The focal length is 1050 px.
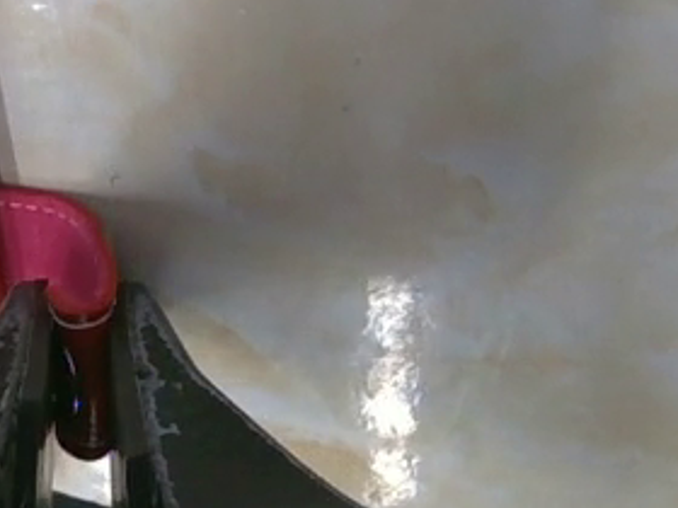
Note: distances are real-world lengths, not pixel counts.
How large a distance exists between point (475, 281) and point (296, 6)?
0.133 feet

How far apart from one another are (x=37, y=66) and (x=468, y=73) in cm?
5.4

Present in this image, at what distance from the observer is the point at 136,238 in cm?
14.3

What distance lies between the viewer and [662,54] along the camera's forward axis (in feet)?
0.36

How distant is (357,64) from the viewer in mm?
119

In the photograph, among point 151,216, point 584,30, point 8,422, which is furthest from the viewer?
point 151,216

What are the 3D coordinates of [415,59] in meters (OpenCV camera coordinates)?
(0.008, -0.021, 0.117)

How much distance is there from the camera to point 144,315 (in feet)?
0.41

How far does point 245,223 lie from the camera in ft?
0.45

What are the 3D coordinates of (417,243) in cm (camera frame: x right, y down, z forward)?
(0.9, -0.2, 13.2)

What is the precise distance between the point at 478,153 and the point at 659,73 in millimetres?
21

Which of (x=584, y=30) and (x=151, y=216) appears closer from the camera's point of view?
(x=584, y=30)

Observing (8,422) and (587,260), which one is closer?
(8,422)

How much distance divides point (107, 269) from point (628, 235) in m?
0.07

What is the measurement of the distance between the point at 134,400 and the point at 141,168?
1.74 inches

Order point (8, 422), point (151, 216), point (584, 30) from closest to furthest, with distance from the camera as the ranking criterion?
point (8, 422)
point (584, 30)
point (151, 216)

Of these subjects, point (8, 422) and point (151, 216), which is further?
point (151, 216)

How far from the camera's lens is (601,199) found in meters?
0.12

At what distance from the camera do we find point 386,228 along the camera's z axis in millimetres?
132

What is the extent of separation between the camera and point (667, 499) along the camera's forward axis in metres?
0.15

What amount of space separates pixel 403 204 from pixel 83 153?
1.67 inches

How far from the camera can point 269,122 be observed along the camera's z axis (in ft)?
0.41

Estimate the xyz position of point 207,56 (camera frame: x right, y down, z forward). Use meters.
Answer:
(-0.016, -0.023, 0.123)
